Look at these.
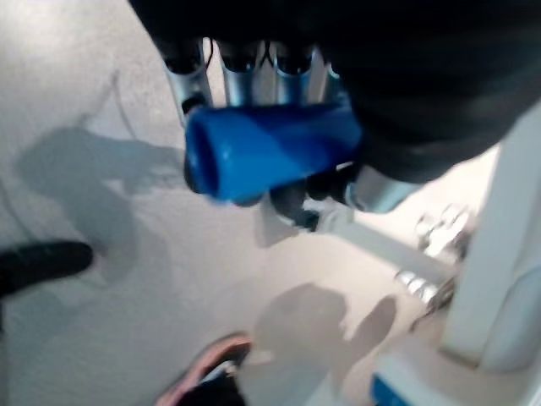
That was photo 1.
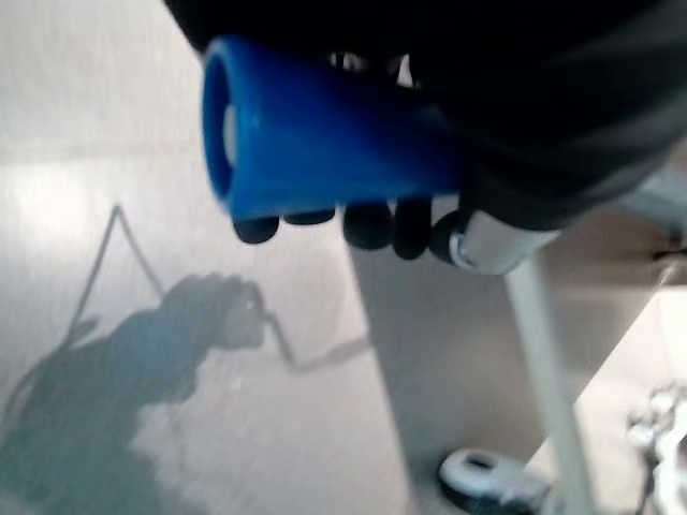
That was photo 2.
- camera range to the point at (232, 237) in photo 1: 620 mm.
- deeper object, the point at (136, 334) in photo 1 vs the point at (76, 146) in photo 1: The point at (136, 334) in photo 1.
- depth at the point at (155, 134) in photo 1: 477 mm.
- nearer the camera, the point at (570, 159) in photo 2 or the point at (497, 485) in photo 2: The point at (570, 159) in photo 2.
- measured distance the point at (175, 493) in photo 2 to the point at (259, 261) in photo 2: 255 mm.
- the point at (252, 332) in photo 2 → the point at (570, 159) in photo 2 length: 379 mm.
